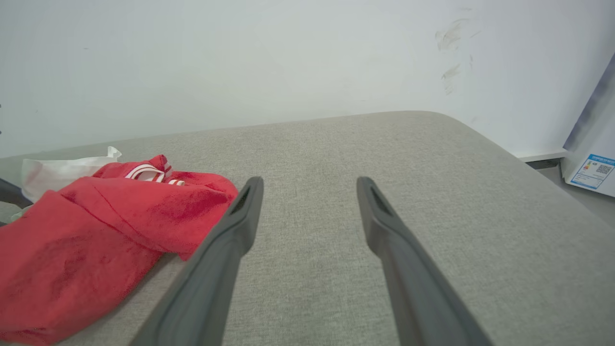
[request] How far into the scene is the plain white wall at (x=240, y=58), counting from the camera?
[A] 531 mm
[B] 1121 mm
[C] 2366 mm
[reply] [A]
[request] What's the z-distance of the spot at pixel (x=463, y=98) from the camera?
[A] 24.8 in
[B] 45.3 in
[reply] [A]
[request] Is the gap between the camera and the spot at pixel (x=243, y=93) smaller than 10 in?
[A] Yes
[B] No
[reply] [B]
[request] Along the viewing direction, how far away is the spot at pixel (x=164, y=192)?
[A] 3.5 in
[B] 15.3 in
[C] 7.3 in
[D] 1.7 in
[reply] [C]
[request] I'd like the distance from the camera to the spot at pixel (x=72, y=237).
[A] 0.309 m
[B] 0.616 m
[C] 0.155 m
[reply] [C]
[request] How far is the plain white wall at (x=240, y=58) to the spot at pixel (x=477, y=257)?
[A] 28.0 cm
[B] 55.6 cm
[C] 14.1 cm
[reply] [B]
